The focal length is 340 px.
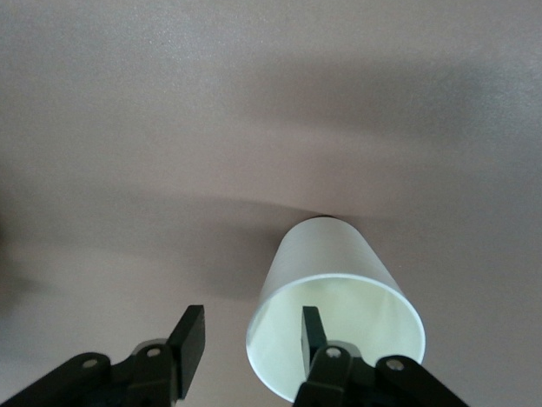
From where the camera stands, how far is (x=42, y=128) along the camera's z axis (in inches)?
8.05

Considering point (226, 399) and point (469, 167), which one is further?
point (226, 399)

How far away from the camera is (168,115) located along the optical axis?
0.196m

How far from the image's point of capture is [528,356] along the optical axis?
9.38 inches

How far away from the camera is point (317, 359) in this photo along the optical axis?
11.1cm

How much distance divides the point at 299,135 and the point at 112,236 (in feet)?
0.467

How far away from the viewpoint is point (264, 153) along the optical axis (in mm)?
200

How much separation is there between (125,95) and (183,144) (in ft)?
0.139

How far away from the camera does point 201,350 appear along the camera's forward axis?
15.9cm

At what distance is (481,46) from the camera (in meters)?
0.171

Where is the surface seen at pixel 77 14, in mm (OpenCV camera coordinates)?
(-103, -101, 180)

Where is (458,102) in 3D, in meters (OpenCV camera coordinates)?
(0.102, -0.055, 0.182)

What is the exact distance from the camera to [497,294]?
0.222 meters

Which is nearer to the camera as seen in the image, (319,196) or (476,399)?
(319,196)

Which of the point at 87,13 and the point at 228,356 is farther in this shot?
the point at 228,356

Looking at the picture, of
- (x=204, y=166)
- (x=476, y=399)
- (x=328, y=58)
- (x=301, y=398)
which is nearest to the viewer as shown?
(x=301, y=398)

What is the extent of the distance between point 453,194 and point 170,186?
173 millimetres

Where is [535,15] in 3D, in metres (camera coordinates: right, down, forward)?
(0.129, -0.092, 0.165)

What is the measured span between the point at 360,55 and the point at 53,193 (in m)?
0.207

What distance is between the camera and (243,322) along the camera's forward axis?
246 millimetres

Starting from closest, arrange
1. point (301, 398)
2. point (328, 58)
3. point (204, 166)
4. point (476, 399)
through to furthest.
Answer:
point (301, 398) < point (328, 58) < point (204, 166) < point (476, 399)

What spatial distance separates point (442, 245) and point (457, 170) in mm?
50

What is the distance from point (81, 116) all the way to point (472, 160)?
0.756ft
